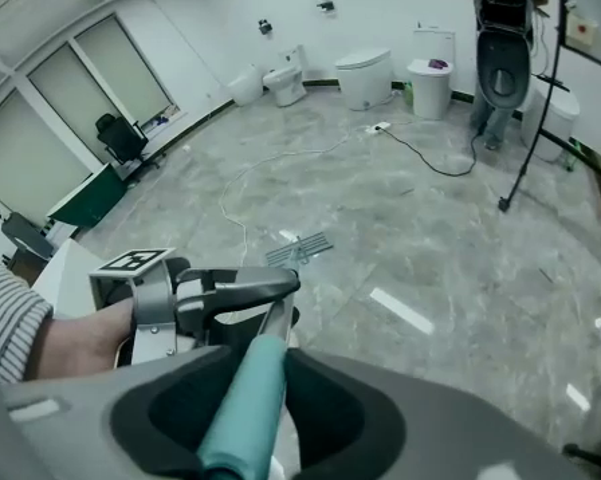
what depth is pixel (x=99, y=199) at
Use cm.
206.9 cm

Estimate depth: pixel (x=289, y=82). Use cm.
228.8 cm

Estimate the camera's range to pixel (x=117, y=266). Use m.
0.137 m

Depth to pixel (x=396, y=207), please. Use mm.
1069 mm

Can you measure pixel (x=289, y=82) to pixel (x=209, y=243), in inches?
93.6 in

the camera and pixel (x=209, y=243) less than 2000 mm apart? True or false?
True

